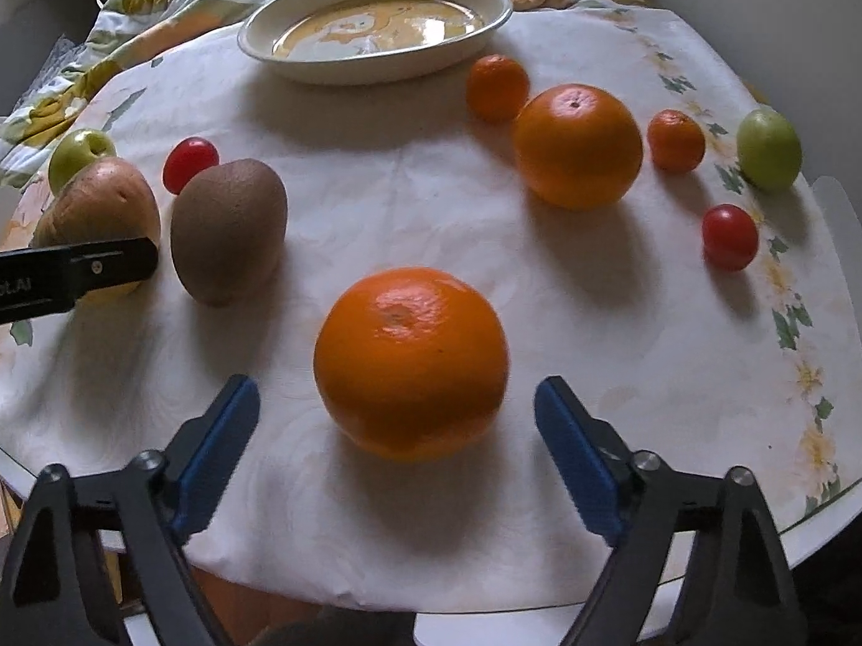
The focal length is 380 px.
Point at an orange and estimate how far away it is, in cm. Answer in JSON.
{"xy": [409, 349], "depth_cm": 9.2}
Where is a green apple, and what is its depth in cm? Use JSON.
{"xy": [81, 147], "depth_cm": 17.3}
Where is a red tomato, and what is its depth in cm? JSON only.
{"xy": [192, 155], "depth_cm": 17.6}
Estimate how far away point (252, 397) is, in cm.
10.3
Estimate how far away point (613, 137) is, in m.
0.123
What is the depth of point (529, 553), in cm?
9.7
